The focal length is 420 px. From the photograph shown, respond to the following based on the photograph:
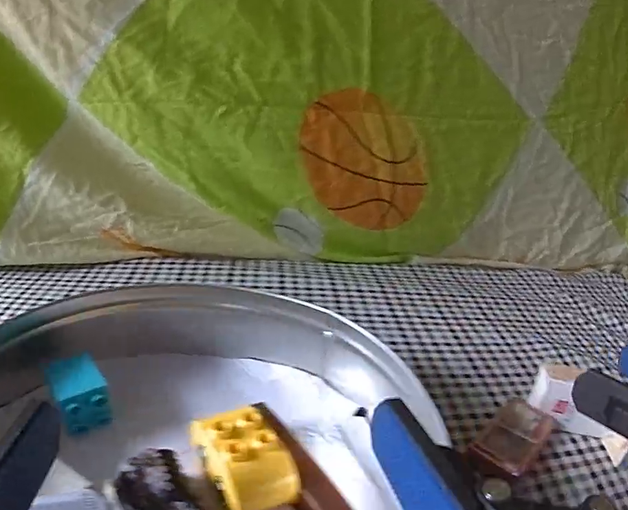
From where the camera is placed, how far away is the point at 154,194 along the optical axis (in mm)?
443

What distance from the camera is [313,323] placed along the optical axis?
27.4 cm

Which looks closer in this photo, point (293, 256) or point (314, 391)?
point (314, 391)

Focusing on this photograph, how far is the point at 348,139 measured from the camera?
1.464 feet

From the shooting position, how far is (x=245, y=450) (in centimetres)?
17.4

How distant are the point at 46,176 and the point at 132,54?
172 mm

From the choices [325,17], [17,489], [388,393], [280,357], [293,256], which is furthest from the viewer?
[293,256]

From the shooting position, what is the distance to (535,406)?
0.893ft

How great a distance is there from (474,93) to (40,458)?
52.0 cm

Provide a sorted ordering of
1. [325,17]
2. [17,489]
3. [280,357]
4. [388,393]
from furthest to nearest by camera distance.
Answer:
[325,17] → [280,357] → [388,393] → [17,489]

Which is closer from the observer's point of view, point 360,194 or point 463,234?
point 360,194

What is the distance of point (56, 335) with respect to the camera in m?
0.236

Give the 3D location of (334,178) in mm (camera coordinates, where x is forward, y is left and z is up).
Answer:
(461, -25, 84)

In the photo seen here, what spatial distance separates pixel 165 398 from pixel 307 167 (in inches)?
11.35

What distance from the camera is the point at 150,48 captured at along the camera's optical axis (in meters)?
0.365

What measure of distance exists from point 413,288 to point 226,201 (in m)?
0.233

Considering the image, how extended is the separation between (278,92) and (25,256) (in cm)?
34.5

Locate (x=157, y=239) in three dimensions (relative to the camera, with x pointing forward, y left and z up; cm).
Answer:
(46.8, 18.2, 2.0)

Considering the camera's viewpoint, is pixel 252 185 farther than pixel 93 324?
Yes

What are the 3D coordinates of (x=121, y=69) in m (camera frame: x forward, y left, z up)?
(0.368, 0.185, 0.196)

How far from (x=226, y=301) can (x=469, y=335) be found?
24.5 cm

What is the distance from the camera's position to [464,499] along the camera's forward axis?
0.073 meters

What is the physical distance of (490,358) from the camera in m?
0.355
